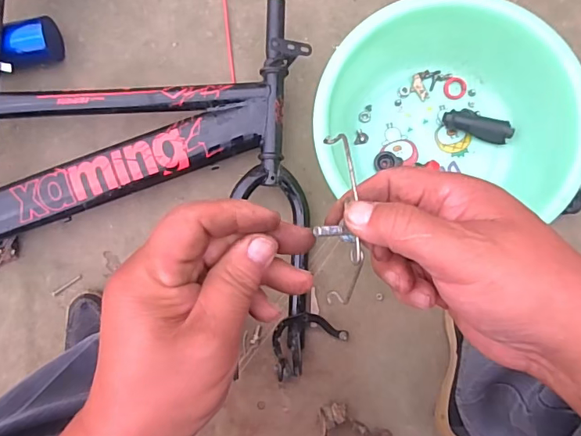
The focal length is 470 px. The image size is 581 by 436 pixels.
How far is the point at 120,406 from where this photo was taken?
204 mm

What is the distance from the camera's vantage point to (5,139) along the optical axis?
73.7cm

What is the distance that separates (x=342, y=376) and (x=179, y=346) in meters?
0.57

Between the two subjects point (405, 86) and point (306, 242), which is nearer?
point (306, 242)

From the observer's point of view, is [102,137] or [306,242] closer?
[306,242]

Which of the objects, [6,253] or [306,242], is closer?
[306,242]

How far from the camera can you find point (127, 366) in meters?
0.20

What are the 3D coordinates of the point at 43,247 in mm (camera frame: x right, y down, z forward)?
(-402, 48, 732)

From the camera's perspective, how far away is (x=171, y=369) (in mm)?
202

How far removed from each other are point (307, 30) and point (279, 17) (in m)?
0.08

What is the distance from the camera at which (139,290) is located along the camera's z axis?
20.6 centimetres

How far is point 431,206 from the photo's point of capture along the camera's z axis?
24.5 centimetres

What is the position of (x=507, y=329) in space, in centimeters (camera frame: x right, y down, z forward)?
(9.5, 4.9, 21.2)

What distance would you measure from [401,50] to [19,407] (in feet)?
2.26

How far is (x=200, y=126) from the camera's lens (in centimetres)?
69.0

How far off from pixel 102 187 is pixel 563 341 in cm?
62.3

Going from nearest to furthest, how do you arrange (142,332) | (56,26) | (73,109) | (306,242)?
(142,332)
(306,242)
(73,109)
(56,26)

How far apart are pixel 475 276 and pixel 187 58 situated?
0.69 m

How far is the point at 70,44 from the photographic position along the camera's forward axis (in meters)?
0.77

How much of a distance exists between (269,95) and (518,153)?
385 millimetres

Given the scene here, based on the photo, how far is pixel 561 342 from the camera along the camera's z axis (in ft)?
0.68

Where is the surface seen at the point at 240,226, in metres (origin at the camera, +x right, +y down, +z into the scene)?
(-0.025, 0.004, 0.226)

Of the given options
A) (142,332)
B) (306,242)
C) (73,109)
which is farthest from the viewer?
(73,109)
